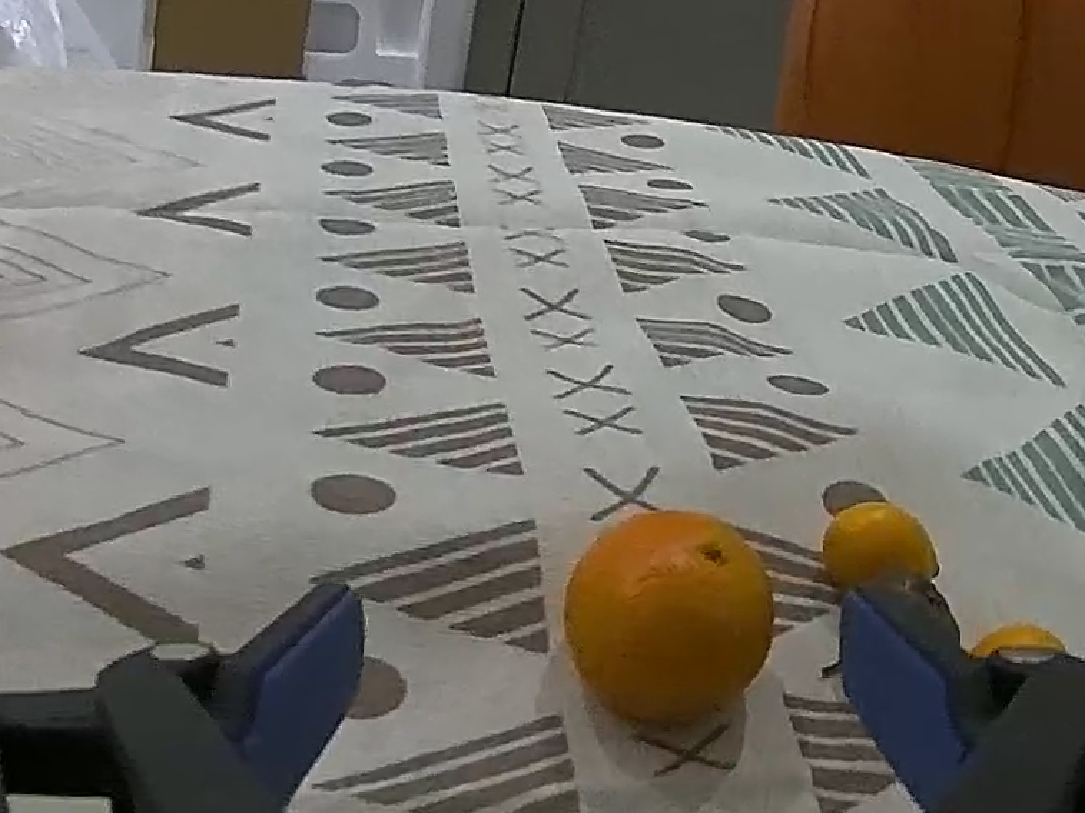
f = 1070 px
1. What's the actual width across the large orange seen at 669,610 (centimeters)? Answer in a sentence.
The span of the large orange seen at 669,610 from edge to edge is 4 centimeters.
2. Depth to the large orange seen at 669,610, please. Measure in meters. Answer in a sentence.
From where the picture was taken, the large orange seen at 669,610 is about 0.19 meters away.
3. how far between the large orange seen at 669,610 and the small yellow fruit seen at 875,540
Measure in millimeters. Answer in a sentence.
The distance of the large orange seen at 669,610 from the small yellow fruit seen at 875,540 is about 69 millimeters.
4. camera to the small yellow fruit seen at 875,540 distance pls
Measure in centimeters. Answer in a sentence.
Along the camera's viewing axis, the small yellow fruit seen at 875,540 is 24 centimeters out.
